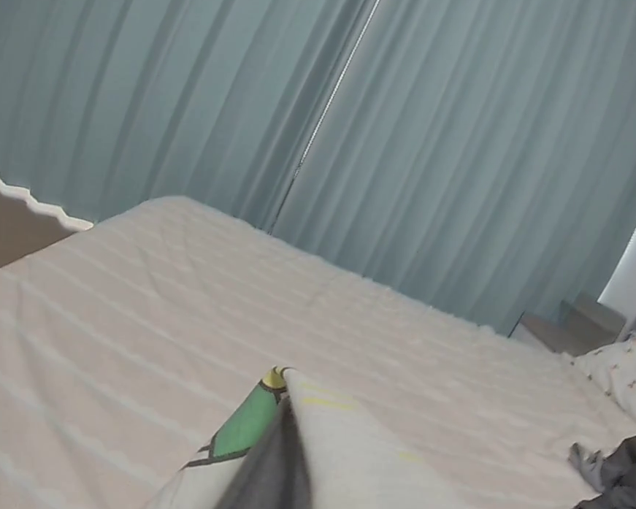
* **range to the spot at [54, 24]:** 121.3 centimetres
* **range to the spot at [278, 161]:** 142.0 centimetres
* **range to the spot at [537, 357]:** 126.3 centimetres
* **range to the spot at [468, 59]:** 132.0 centimetres
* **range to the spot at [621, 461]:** 61.6 centimetres
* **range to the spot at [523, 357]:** 120.2 centimetres
